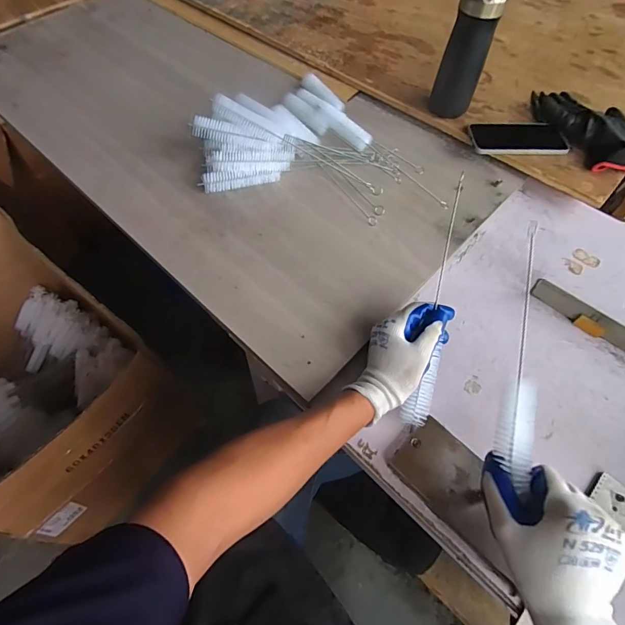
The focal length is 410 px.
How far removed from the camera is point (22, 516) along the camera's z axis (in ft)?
2.423

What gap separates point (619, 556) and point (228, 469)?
0.316m

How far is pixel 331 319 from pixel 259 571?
1.037ft

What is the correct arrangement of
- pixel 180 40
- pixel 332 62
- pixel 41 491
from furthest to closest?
pixel 180 40, pixel 332 62, pixel 41 491

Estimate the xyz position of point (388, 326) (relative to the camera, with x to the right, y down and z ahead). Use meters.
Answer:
(0.089, 0.015, 0.490)

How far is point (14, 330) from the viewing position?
117.7 centimetres

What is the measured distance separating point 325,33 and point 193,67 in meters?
0.320

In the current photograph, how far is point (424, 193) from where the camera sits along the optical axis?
0.686 metres

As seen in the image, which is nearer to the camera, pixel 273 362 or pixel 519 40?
pixel 273 362

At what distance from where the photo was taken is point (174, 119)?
0.790 meters

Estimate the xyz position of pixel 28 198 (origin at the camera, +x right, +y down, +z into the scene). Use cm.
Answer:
(-92.8, -37.4, 128.7)

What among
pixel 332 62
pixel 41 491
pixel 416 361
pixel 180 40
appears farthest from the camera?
pixel 180 40

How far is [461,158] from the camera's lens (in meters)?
0.749

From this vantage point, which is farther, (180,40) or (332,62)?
(180,40)

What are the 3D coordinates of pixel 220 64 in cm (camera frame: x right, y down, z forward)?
(-21.0, -56.7, 90.1)

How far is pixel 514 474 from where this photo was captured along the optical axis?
38.4cm

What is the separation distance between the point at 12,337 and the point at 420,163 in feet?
3.993

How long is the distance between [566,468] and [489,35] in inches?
25.49

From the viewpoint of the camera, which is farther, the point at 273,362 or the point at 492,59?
the point at 492,59

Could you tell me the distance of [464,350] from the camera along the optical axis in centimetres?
57.7

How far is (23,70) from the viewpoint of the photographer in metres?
0.882

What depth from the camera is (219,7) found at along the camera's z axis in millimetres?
991

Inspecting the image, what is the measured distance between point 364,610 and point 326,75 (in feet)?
3.988
